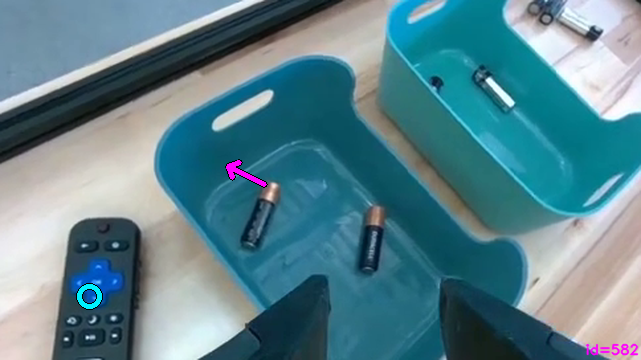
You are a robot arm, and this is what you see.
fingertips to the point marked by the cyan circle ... 0.214 m
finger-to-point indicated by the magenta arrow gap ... 0.222 m
